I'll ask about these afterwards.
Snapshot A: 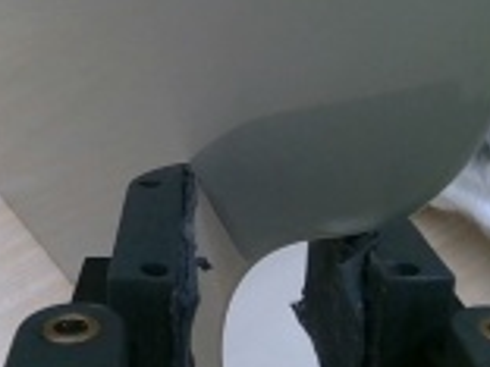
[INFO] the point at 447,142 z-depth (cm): 7.3
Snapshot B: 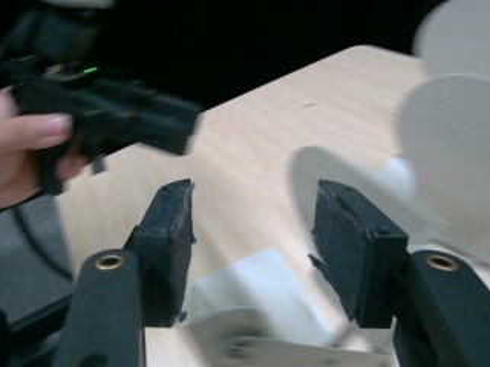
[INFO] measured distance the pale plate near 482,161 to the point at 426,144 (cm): 3.5
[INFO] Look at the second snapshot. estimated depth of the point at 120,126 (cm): 21.9
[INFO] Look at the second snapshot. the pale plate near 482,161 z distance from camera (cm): 22.9
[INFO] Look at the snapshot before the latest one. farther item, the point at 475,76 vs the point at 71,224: point at 71,224
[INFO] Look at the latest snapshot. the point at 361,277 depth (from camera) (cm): 7.5
